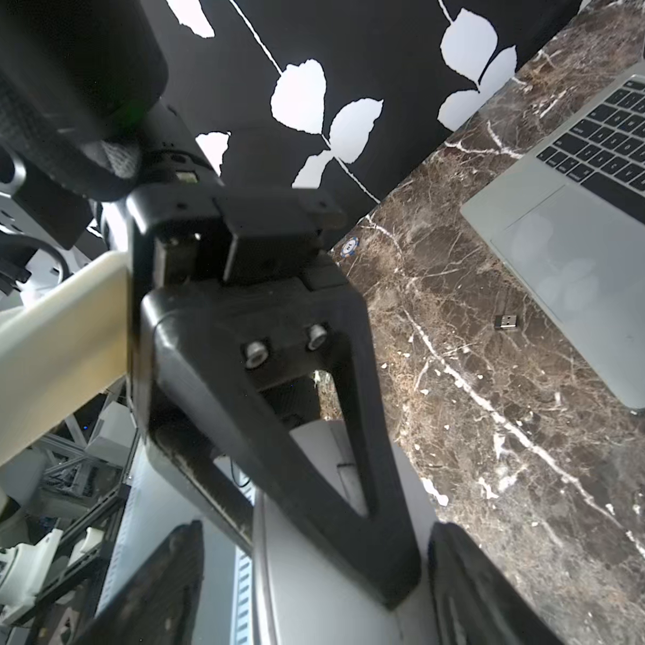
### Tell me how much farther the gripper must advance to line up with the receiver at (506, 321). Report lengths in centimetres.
24.7 cm

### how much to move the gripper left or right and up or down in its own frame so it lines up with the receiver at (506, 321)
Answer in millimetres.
Right: 181 mm; down: 56 mm

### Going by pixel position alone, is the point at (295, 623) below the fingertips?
Yes

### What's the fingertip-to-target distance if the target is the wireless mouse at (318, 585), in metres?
0.014 m

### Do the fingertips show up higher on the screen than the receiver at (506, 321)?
No

